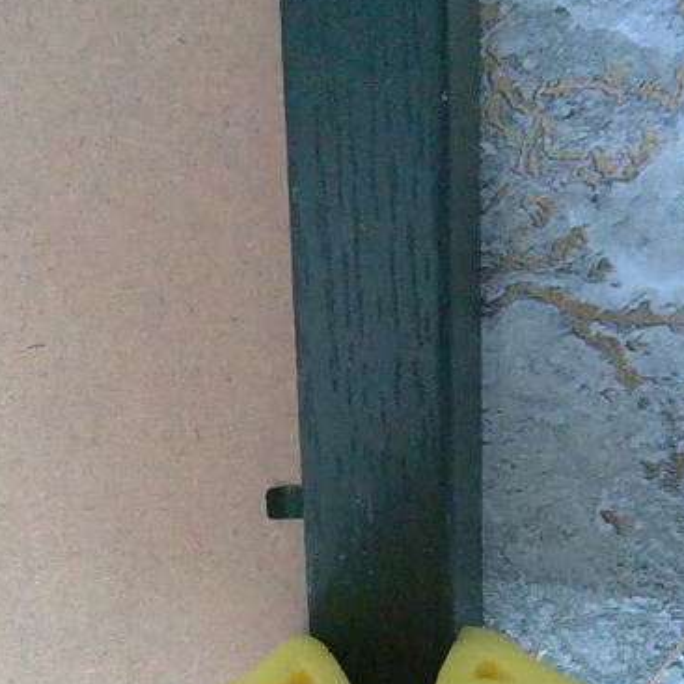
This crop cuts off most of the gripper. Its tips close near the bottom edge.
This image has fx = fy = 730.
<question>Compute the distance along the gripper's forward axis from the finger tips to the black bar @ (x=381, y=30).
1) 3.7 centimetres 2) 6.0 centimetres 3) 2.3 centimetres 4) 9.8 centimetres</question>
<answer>3</answer>
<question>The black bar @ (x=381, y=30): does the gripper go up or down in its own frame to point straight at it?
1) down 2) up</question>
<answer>2</answer>
